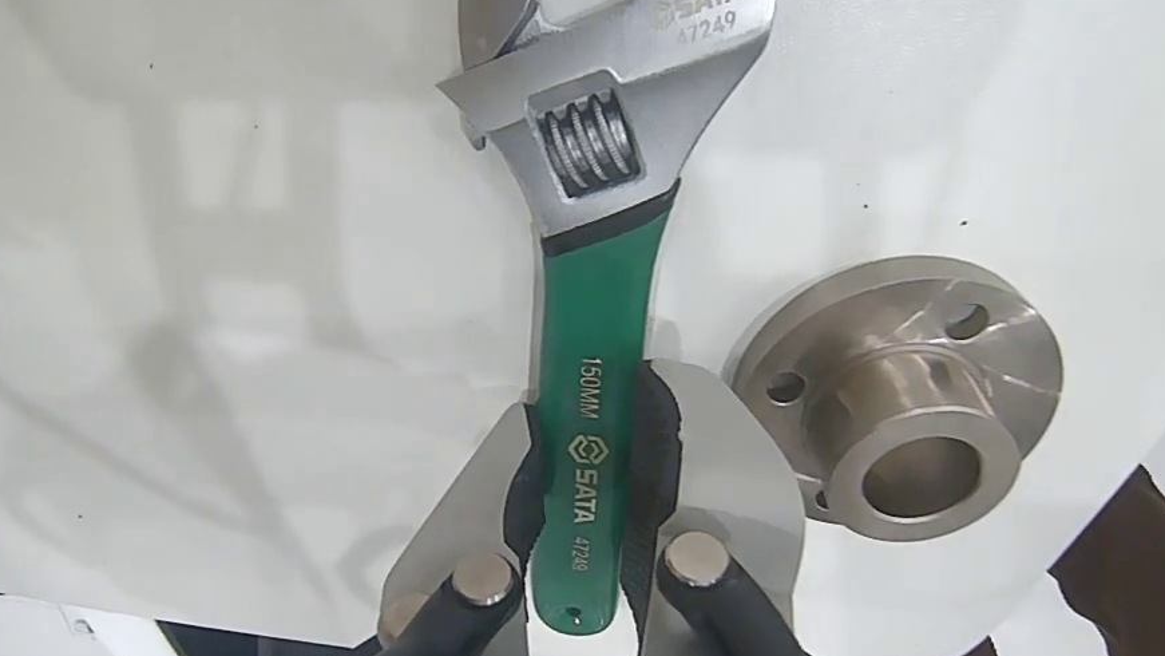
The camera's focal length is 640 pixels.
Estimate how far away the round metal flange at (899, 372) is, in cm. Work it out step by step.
True span ~ 4.7 cm
Edges: (838, 272), (986, 513)
Span in the image = sqrt((986 - 838)**2 + (513 - 272)**2) = 283 px
Distance = focal length * true span / span in the image = 640 * 4.7 / 283 = 10.6 cm
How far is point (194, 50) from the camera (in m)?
0.09
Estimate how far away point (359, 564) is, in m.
0.16
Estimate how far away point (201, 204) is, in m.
0.11
